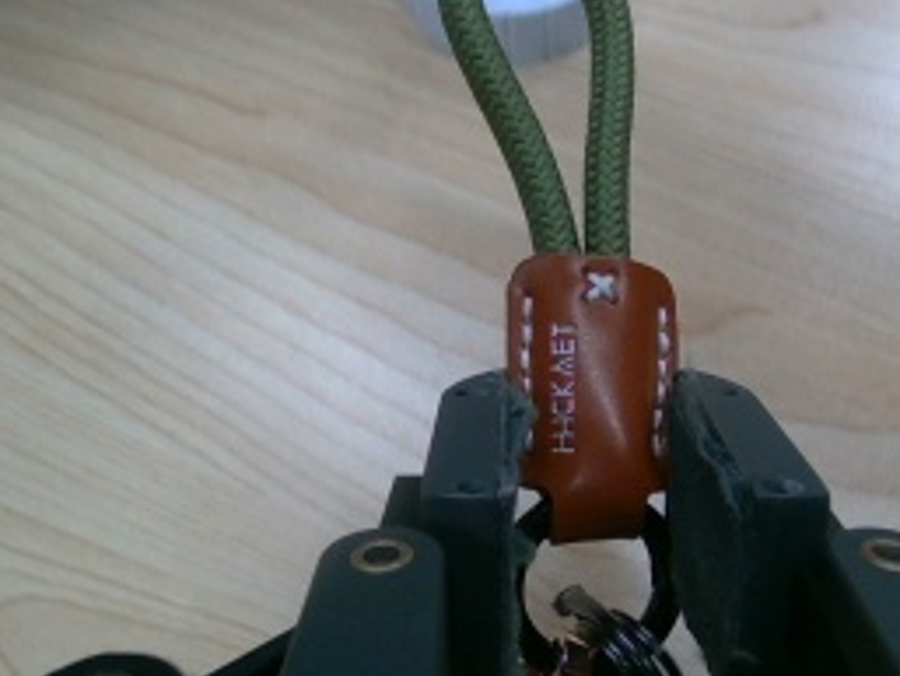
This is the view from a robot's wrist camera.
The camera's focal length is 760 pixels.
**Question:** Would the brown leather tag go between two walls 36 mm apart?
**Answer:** Yes

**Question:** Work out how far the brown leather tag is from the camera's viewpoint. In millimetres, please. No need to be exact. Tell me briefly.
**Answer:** Around 95 mm.

